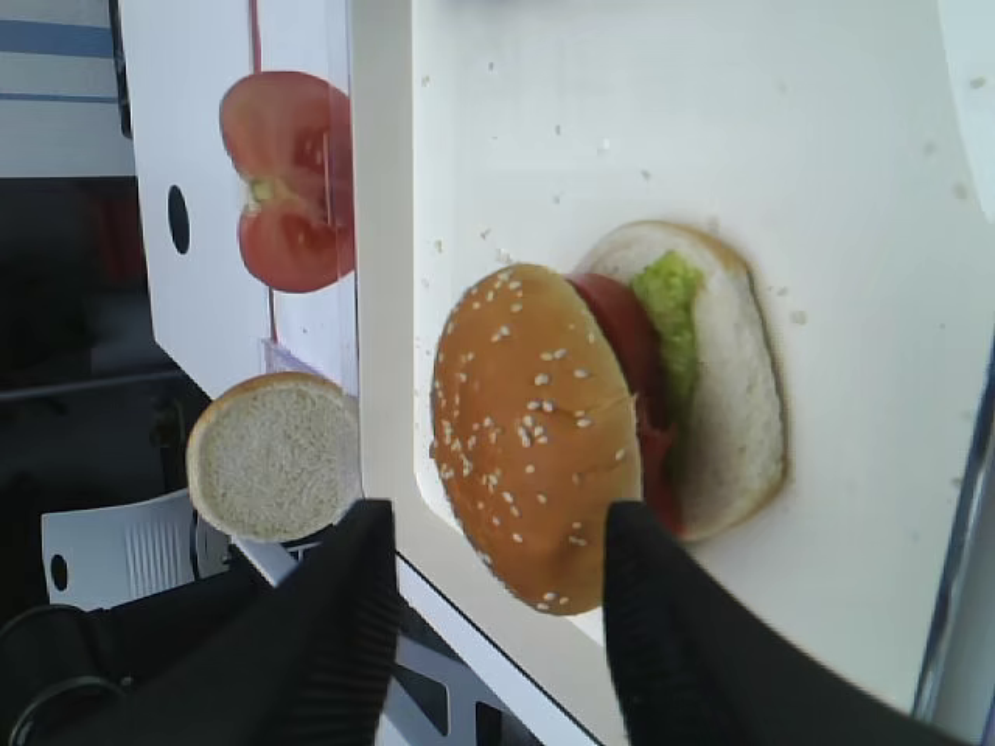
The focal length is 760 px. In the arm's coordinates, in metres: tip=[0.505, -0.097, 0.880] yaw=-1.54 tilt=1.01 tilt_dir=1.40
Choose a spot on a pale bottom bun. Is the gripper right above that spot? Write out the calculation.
Pale bottom bun: at (745, 390)
Going straight down, the gripper lands at: (880, 444)
Error right in the picture: about -0.028 m
Error up in the picture: about 0.008 m
Picture right, in the arm's axes = (cos(yaw), sin(yaw)) = (cos(-1.54), sin(-1.54)) = (0.031, -1.000)
Picture up, in the arm's axes = (-sin(yaw), cos(yaw)) = (1.000, 0.031)
Move = error right * picture right + error up * picture up = -0.028 * (0.031, -1.000) + 0.008 * (1.000, 0.031) = (0.007, 0.028) m
New position = tip + move = (0.505, -0.097) + (0.007, 0.028) = (0.512, -0.069) m
Distance to move = sqrt(0.007^2 + 0.028^2) = 0.029 m
Lined up (within 0.02 m)? 0.029 >= 0.02, so no
